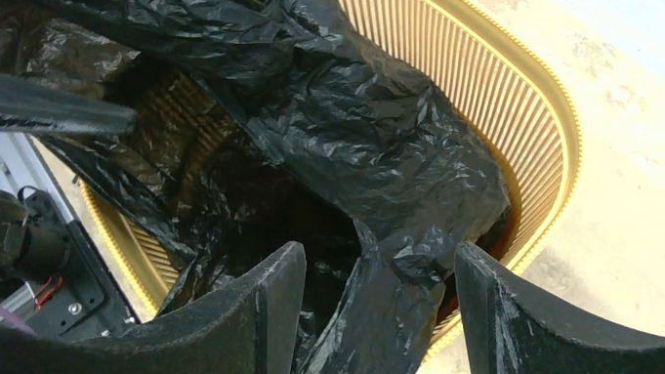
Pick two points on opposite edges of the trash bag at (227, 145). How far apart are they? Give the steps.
True size ≈ 15.9 cm
Opposite edges: (147, 230), (348, 21)
Apparent size = √((348 - 147)² + (230 - 21)²) = 290 px
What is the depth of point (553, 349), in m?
0.066
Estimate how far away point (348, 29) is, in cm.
24.6
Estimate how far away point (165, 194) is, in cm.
25.6
